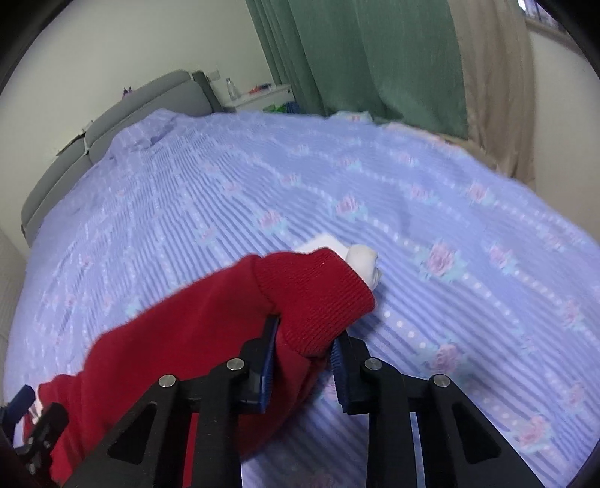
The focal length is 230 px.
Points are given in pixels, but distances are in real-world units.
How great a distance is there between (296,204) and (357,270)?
10.8 centimetres

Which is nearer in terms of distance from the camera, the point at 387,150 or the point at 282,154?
the point at 387,150

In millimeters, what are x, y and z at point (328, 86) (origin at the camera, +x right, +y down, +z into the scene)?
(160, -1023, 1102)

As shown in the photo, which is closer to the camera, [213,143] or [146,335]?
[146,335]

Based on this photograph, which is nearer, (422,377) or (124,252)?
(422,377)

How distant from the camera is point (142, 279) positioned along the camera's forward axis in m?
0.189

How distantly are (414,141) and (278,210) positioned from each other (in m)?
0.185

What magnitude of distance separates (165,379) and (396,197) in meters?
0.190

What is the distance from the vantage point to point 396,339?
11.2 cm

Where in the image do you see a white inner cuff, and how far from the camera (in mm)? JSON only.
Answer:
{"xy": [360, 259], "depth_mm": 110}

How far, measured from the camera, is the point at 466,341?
0.324ft

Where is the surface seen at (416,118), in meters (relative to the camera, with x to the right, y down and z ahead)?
(0.512, -0.624, 0.807)

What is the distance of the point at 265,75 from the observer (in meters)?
1.458

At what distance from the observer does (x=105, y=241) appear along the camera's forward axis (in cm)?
27.0

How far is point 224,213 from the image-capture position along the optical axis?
8.53 inches

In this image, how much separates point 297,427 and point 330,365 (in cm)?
3.8

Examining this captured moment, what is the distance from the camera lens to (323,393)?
104 mm

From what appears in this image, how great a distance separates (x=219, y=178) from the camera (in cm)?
27.3

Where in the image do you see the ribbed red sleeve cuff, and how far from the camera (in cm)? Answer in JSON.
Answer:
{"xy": [315, 297], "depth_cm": 10.1}
